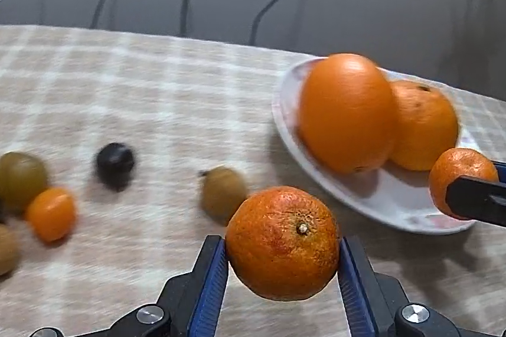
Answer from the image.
If this photo were cut into a left photo and a right photo, which one, left or right, would the plate at [393, 195] mostly fit into?
Answer:
right
If the hand sits mid-frame, which side of it, right or left, has less room to spare because of the big orange at [347, 115]?
Answer:
right
